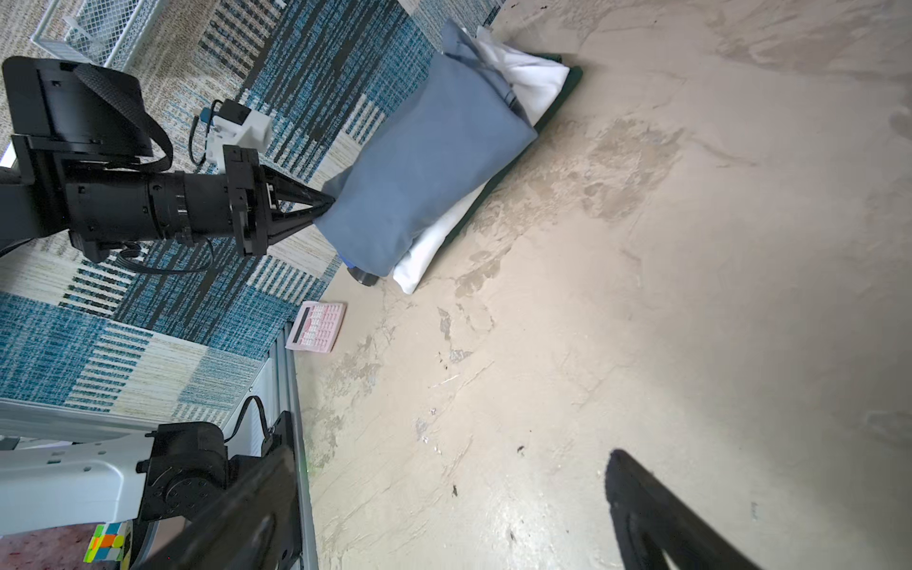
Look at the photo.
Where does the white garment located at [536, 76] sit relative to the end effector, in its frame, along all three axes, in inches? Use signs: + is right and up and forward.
(3.3, 4.5, 11.1)
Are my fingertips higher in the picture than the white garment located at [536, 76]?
no
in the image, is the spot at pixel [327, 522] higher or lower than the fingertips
lower
